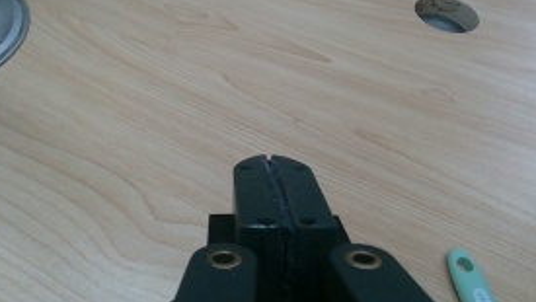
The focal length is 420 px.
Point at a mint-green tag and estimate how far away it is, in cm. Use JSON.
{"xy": [472, 285], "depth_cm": 19.1}
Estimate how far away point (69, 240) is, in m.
0.203
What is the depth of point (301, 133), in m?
0.251
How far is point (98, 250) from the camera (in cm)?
20.1
